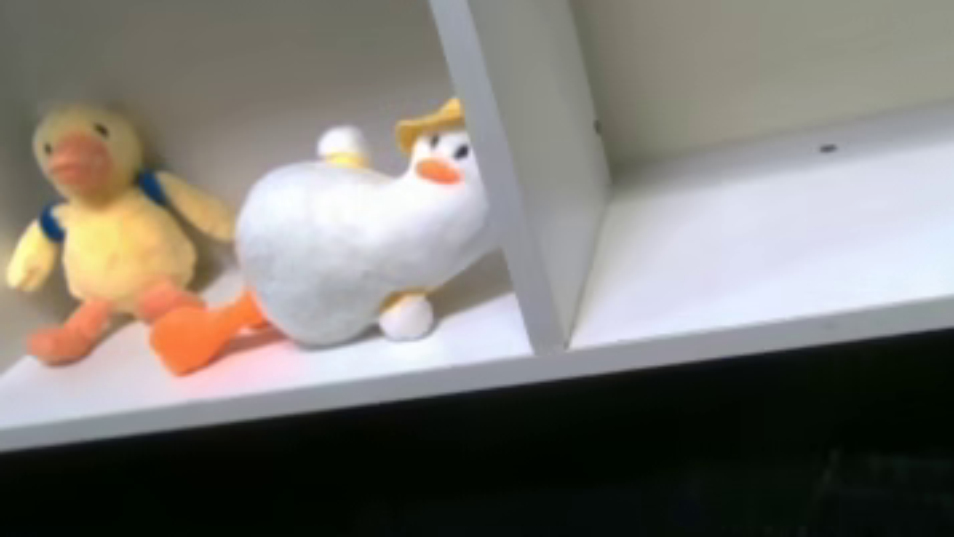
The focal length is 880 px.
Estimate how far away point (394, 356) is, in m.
0.35
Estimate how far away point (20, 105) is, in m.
0.49
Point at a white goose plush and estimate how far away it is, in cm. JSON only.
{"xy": [356, 239], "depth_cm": 34.3}
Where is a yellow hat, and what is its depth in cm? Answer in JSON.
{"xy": [404, 132], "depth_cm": 35.9}
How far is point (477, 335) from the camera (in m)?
0.35
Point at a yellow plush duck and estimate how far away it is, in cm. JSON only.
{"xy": [113, 225], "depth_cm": 45.0}
